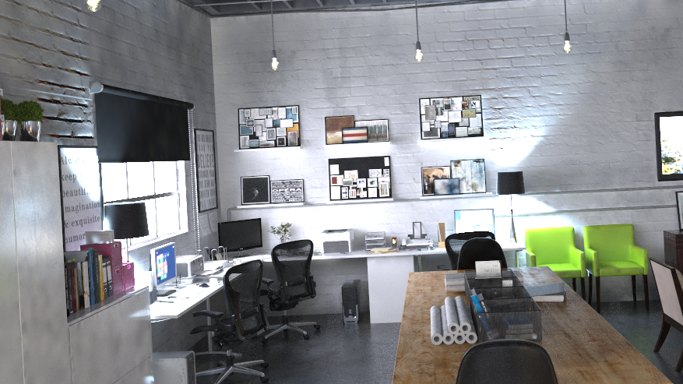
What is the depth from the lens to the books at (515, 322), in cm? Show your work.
Edge pixels: (502, 322), (531, 322)
Physical size parallel to the image plane ~ 15.1 cm
Size in pixels = 531 - 502 = 29 px
Focal length ~ 690 px
Depth = focal length * physical size / size in pixels = 690 * 15.1 / 29 = 359.3 cm
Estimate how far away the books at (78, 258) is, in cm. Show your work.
Edge pixels: (83, 249), (90, 303)
Physical size parallel to the image plane ~ 34.7 cm
Size in pixels = sqrt((90 - 83)**2 + (303 - 249)**2) = 54 px
Depth = focal length * physical size / size in pixels = 690 * 34.7 / 54 = 443.4 cm
